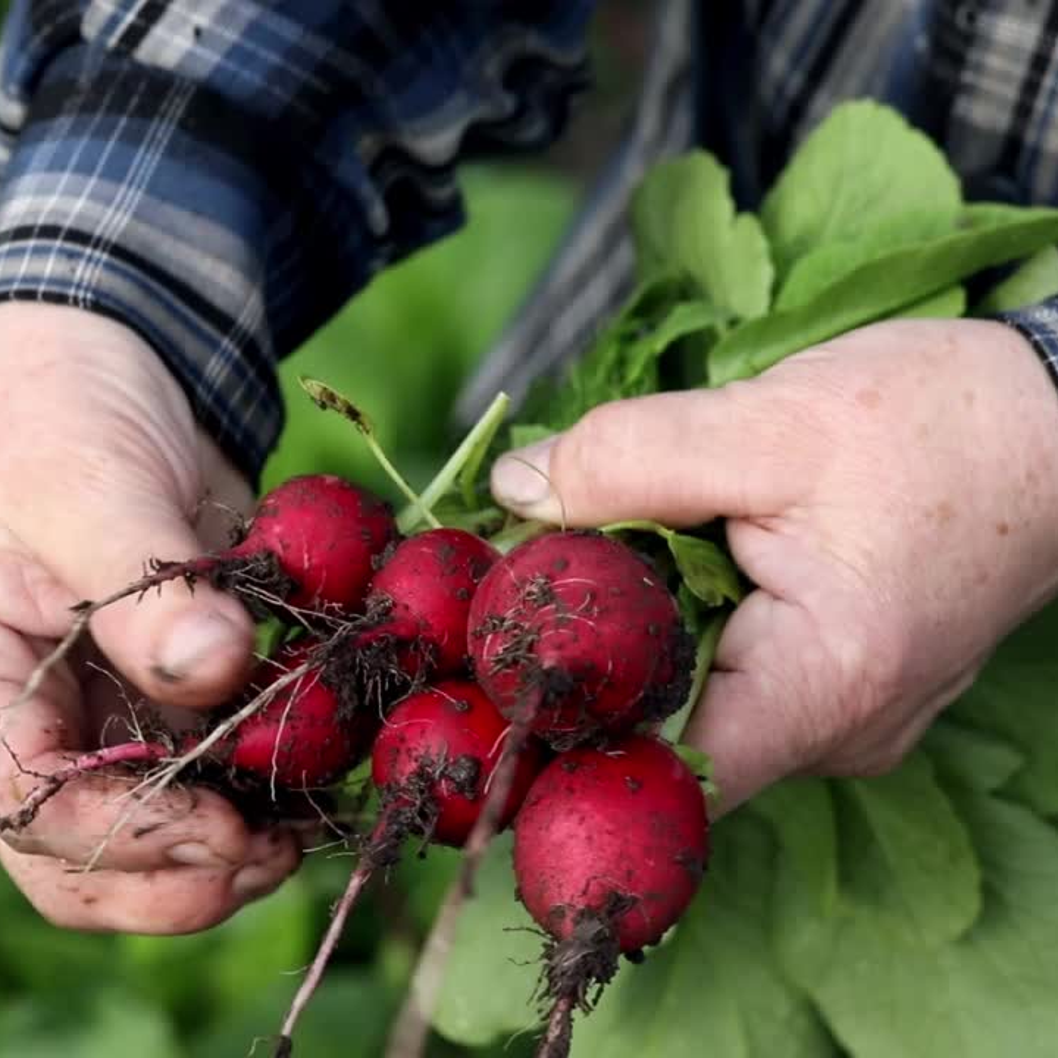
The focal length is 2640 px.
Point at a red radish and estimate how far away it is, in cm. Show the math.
Location: (426, 794)
Edge pixels: (275, 1052), (487, 698)
Span in pixels = √((487 − 275)² + (1052 − 698)²) = 413 px
Actual span ≈ 8.4 cm
Distance = focal length × actual span / span in pixels = 2640 × 8.4 / 413 = 53.7 cm
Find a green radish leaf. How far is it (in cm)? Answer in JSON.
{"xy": [892, 287], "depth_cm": 57.6}
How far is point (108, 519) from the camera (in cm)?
54.4
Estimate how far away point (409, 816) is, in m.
0.53
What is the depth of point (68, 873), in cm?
55.8
